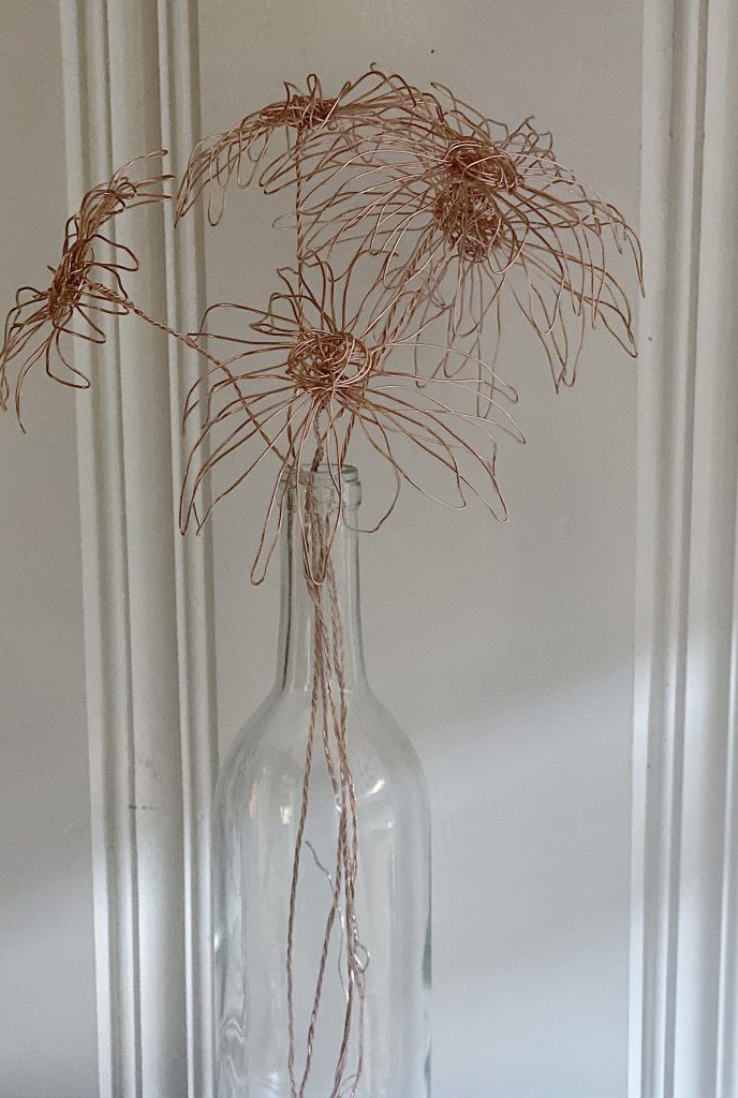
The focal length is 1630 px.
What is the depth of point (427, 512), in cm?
68.6
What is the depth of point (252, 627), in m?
0.69
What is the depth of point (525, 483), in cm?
68.5
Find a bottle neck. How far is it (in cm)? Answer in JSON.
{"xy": [320, 593], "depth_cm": 57.9}
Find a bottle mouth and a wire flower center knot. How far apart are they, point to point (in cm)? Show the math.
Bottle mouth: at (324, 485), depth ≈ 57.9 cm
Wire flower center knot: at (329, 365), depth ≈ 53.3 cm
Difference in the image plane ≈ 3.7 cm
Depth difference = 57.9 - 53.3 = 4.6 cm
Straight-line distance = √(difference in the image plane² + depth difference²) = √(3.7² + 4.6²) = 5.9 cm
